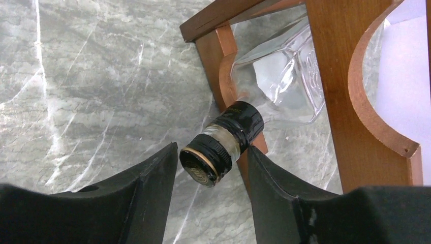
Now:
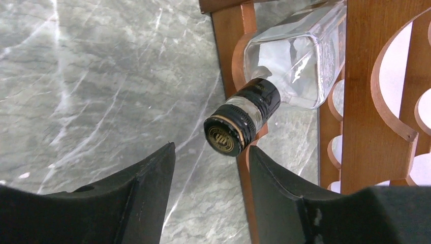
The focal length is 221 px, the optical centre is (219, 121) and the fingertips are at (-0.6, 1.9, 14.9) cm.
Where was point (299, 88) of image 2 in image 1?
[287, 103]
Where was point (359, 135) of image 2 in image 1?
[352, 152]
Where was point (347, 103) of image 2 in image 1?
[331, 118]
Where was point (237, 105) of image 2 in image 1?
[210, 134]
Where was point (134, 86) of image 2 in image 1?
[122, 120]
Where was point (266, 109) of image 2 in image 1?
[243, 133]
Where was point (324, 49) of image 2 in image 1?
[306, 60]
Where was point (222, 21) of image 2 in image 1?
[204, 46]
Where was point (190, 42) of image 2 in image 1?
[176, 71]
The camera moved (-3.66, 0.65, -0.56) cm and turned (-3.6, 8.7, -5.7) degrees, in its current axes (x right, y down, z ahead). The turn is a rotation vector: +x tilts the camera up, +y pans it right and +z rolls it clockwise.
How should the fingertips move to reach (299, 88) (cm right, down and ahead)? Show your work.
In image 1: (287, 103)
Lens distortion: small
Corrected for the turn = (287, 103) rotated by (3.6, -8.7, 5.7) degrees = (254, 95)
Disparity in x = 254 - 299 = -45 px
Pixels from centre = 254 - 219 = 35 px
Depth = (focal length * move right - pixels from centre * move ahead) / disparity = (221 * (-3.66) - 35 * (-0.56)) / (-45) = (-808.86 - (-19.6)) / (-45) = -789.26 / (-45) = 17.5 cm
Right of the camera = (x - centre x) * depth / focal length = (299 - 219) * 17.5 / 221 = 6.3 cm
Down from the camera = (y - centre y) * depth / focal length = (88 - 121) * 17.5 / 221 = -2.6 cm
Offset = (right, down, depth) - fingertips = (6.3, -2.6, 17.5) - (-0.6, 1.9, 14.9) = (6.9, -4.5, 2.6) cm
Would the fingertips close on that exact spot? no
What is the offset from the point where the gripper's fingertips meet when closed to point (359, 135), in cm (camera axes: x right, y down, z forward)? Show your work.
In image 1: (352, 152)
Lens distortion: small
Corrected for the turn = (352, 152) rotated by (3.6, -8.7, 5.7) degrees = (306, 147)
Disparity in x = 306 - 359 = -53 px
Pixels from centre = 306 - 219 = 87 px
Depth = (focal length * move right - pixels from centre * move ahead) / disparity = (221 * (-3.66) - 87 * (-0.56)) / (-53) = (-808.86 - (-48.72)) / (-53) = -760.14 / (-53) = 14.3 cm
Right of the camera = (x - centre x) * depth / focal length = (359 - 219) * 14.3 / 221 = 9.1 cm
Down from the camera = (y - centre y) * depth / focal length = (135 - 121) * 14.3 / 221 = 0.9 cm
Offset = (right, down, depth) - fingertips = (9.1, 0.9, 14.3) - (-0.6, 1.9, 14.9) = (9.7, -1.0, -0.6) cm
Would the fingertips close on that exact spot? no
